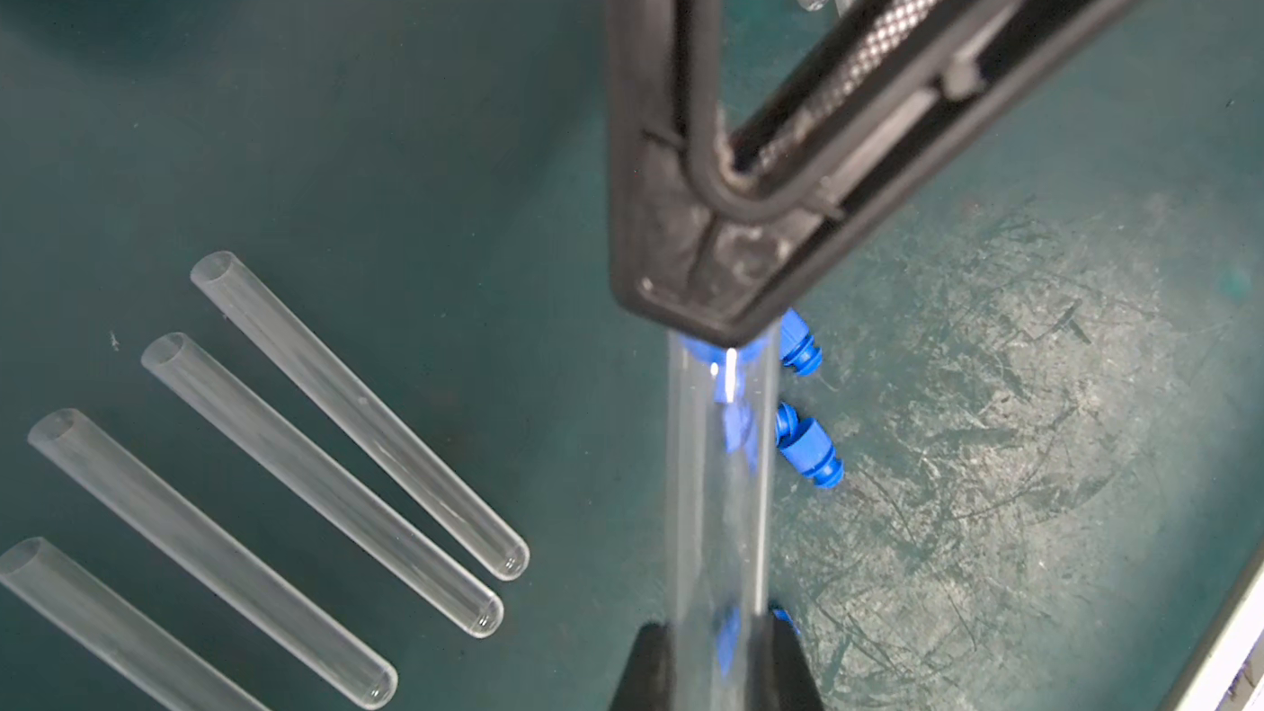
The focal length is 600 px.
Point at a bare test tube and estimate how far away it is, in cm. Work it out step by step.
Location: (226, 279)
Edges: (203, 258), (522, 573)
Span in the image = sqrt((522 - 203)**2 + (573 - 258)**2) = 448 px
Real span ~ 15.5 cm
Distance = focal length * real span / span in the image = 600 * 15.5 / 448 = 20.8 cm
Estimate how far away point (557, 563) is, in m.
0.210
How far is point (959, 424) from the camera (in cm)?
21.2
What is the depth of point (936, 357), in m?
0.213
